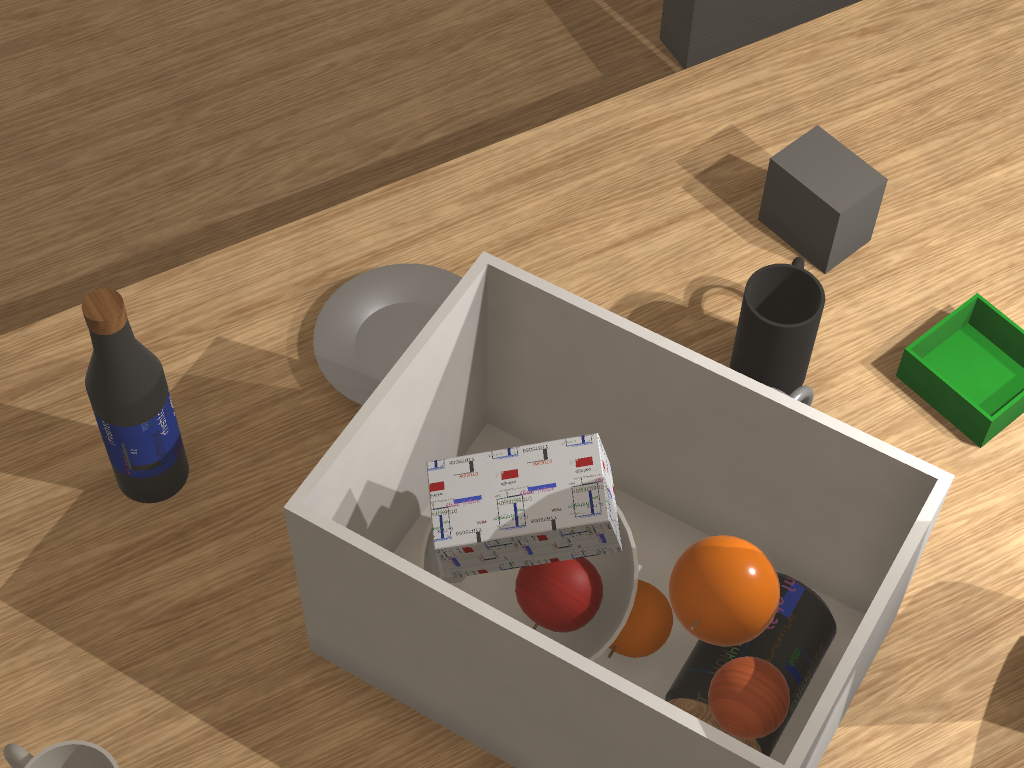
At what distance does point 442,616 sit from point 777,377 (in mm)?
434

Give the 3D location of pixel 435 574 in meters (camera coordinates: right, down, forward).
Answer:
(-0.057, 0.141, 1.298)

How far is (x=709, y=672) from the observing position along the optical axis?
4.154ft

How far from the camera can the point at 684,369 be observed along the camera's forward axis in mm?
1269

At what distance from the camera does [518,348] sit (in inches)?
53.92

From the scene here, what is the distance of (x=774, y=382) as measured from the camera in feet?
4.859

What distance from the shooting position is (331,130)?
8.660 ft

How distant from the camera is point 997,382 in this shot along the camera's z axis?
1.514m

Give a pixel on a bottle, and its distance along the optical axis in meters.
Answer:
(132, 404), 1.324 meters

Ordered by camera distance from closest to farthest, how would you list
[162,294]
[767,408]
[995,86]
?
[767,408] < [162,294] < [995,86]

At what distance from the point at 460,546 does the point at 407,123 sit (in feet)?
5.011

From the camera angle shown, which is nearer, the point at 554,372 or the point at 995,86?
the point at 554,372

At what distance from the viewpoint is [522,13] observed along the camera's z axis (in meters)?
2.786

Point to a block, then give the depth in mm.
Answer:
[821,198], 1523 mm

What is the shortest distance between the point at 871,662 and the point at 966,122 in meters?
0.597

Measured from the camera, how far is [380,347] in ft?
5.007

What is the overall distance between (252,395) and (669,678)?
433mm

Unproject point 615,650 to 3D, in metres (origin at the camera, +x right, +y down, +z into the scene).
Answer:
(0.079, 0.204, 1.340)

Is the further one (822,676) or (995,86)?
(995,86)
